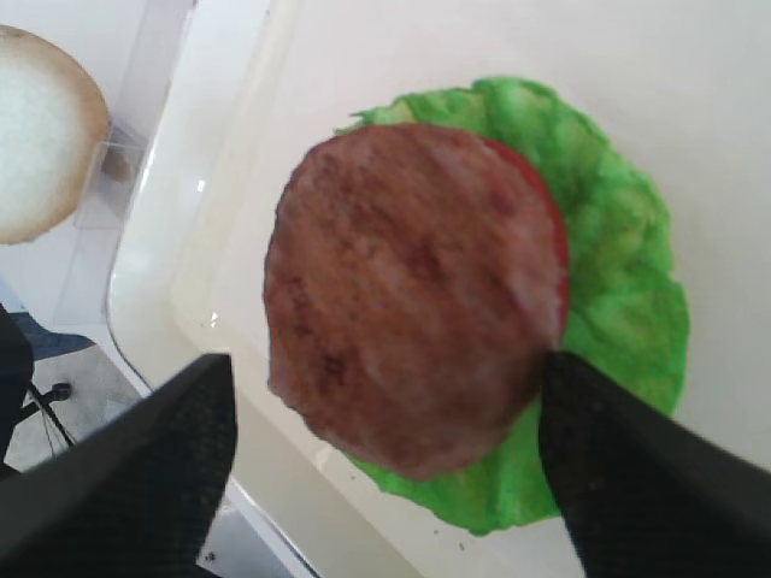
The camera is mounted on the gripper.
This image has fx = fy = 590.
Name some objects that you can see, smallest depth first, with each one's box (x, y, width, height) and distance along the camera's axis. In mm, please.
1. green lettuce leaf: [346, 78, 343, 457]; 138 mm
2. red tomato slice: [482, 137, 88, 197]; 140 mm
3. white tray: [170, 0, 601, 578]; 148 mm
4. clear plastic container: [0, 0, 196, 326]; 276 mm

